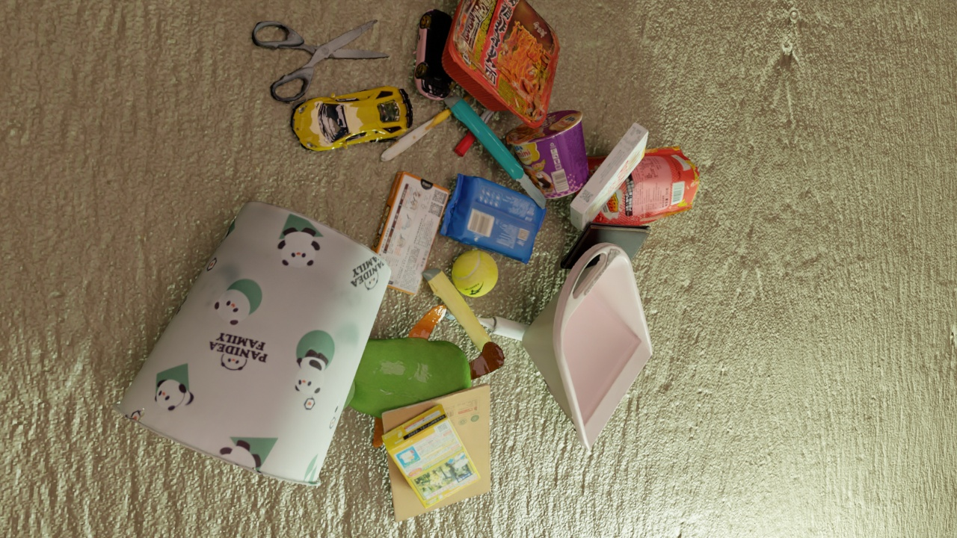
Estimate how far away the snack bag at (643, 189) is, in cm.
108.8
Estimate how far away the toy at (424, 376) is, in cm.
91.4
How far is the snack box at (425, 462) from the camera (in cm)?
90.1
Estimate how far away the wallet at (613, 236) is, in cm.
106.4
